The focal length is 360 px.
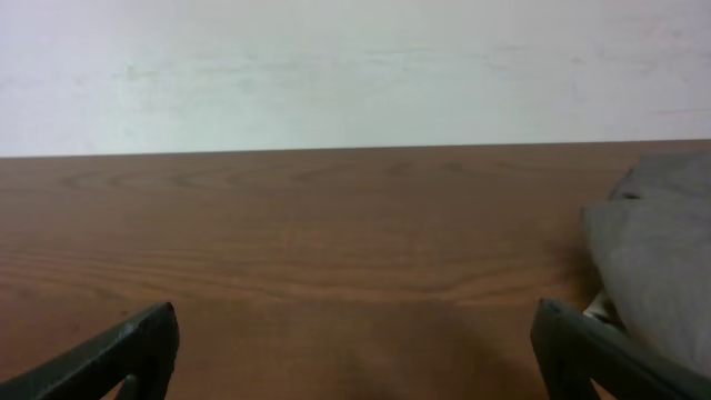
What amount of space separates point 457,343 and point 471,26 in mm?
442

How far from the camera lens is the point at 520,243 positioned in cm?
38.1

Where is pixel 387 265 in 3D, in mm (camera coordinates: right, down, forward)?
(35, 67, 365)

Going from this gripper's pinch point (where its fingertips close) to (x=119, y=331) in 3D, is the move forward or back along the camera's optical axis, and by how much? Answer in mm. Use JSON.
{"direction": "back", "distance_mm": 20}

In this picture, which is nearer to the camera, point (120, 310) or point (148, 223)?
point (120, 310)

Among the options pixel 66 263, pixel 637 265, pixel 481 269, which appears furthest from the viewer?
pixel 66 263

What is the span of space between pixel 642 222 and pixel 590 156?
372 millimetres

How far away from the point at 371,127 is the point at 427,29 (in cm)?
16.9

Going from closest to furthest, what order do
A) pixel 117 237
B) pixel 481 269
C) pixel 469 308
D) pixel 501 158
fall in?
pixel 469 308, pixel 481 269, pixel 117 237, pixel 501 158

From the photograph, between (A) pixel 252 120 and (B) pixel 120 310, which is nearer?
(B) pixel 120 310

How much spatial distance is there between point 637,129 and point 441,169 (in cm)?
33.1

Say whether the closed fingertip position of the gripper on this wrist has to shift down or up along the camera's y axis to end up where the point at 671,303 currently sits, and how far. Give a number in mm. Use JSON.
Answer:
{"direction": "down", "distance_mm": 25}

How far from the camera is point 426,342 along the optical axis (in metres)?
0.283

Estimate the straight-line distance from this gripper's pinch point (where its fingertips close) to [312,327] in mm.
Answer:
222

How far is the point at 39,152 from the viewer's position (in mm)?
680

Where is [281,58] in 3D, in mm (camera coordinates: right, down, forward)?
(-110, -218, 560)

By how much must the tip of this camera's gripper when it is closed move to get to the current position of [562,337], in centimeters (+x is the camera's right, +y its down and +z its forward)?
(4.8, -0.3, -1.4)

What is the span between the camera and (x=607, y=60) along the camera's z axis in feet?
1.731

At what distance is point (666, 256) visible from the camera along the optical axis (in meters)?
0.214

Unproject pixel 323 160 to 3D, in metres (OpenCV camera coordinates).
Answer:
(-0.046, -0.062, 0.591)

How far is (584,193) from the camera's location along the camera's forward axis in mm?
457

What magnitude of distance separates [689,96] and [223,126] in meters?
0.739

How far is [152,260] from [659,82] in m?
0.736

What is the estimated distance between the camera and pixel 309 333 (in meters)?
0.297

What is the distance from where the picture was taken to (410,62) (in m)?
0.549

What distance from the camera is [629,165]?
0.517 meters
